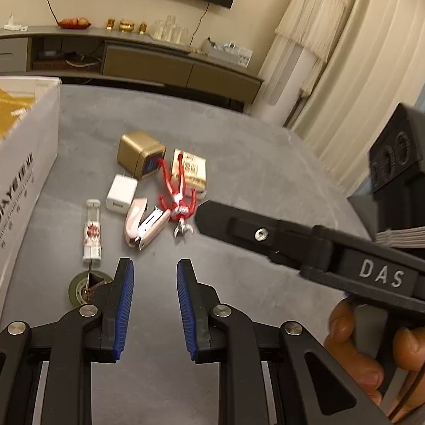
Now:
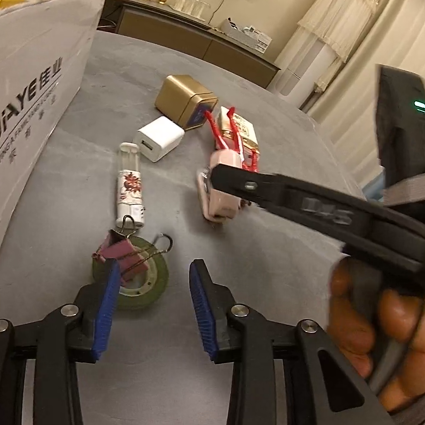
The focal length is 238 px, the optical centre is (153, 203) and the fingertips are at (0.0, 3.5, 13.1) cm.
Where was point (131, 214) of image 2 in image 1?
[91, 253]
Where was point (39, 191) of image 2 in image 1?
[32, 242]
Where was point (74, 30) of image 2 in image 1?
[36, 131]
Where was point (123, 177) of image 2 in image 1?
[86, 227]
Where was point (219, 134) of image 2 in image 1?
[167, 179]
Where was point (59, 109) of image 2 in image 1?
[40, 182]
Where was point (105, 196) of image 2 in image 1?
[76, 241]
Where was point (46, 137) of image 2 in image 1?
[33, 204]
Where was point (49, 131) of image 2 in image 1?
[35, 198]
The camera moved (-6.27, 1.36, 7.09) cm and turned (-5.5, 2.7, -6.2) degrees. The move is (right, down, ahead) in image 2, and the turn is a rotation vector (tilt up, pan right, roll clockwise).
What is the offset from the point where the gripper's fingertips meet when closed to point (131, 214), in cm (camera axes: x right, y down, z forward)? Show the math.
In image 1: (91, 253)
Lens distortion: small
Without the rotation = (91, 253) rotated by (5.5, -2.7, 6.2) degrees = (76, 223)
Parallax in x = 76 - 131 = -55 px
Pixels from centre = 76 - 153 = -77 px
Depth = (focal length * move right - pixels from centre * move ahead) / parallax = (238 * (-6.27) - (-77) * 7.09) / (-55) = (-1492.26 - (-545.93)) / (-55) = -946.33 / (-55) = 17.2 cm
Right of the camera = (x - centre x) * depth / focal length = (131 - 153) * 17.2 / 238 = -1.6 cm
Down from the camera = (y - centre y) * depth / focal length = (214 - 203) * 17.2 / 238 = 0.8 cm
From the fingertips = (right, down, depth) - fingertips = (-1.6, 0.8, 17.2) - (0.0, 3.5, 13.1) = (-1.6, -2.7, 4.1) cm
Between the fingers? no
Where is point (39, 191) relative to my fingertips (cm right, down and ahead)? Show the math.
In image 1: (32, 242)
Lens distortion: too large to triangulate
Estimated depth: about 15.9 cm
Right of the camera: about -8.3 cm
Down from the camera: about -0.9 cm
From the fingertips = (right, down, depth) - fingertips = (-8.3, -0.9, 15.9) - (0.0, 3.5, 13.1) = (-8.3, -4.4, 2.8) cm
Between the fingers? no
